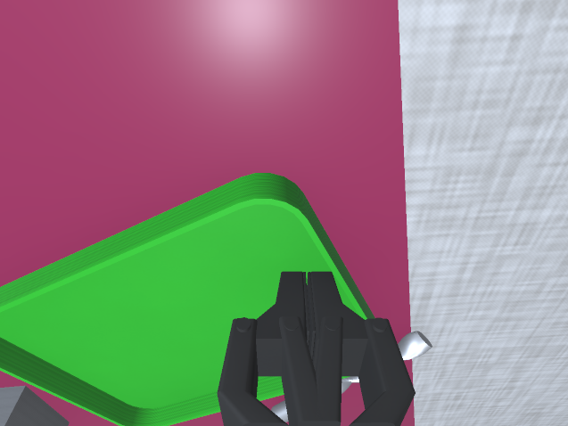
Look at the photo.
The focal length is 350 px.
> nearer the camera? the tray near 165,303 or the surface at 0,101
Should be the surface at 0,101.
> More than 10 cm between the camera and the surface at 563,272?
Yes.
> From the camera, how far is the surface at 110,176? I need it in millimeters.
That's 117 mm.
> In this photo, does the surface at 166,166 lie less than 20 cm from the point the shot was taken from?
Yes.
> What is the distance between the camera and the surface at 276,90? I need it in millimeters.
Around 101 mm.
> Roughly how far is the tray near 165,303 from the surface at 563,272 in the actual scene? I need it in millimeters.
I get 181 mm.
